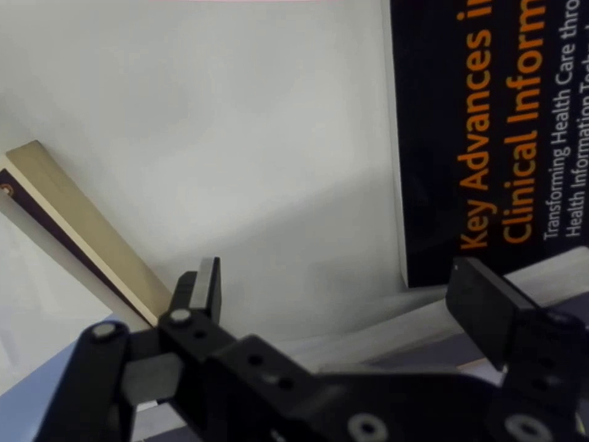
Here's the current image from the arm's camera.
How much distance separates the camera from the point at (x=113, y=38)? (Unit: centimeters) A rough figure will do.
I'd say 16 centimeters.
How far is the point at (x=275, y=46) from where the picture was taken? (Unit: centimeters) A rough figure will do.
It's roughly 17 centimeters from the lens.
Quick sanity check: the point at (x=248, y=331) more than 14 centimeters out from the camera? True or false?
True.
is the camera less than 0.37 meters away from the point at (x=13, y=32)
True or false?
True.
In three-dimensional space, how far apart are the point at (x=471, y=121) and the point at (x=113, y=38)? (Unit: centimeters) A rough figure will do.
About 14 centimeters.
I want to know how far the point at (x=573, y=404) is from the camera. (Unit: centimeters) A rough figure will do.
It's about 8 centimeters away.
